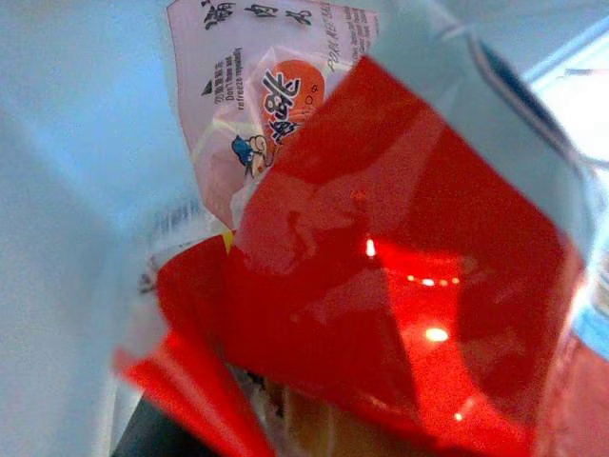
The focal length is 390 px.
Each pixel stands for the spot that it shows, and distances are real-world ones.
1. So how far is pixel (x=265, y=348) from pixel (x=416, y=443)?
0.032 m
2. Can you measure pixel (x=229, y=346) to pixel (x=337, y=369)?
0.020 m
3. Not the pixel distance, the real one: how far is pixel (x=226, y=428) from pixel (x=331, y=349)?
0.024 m
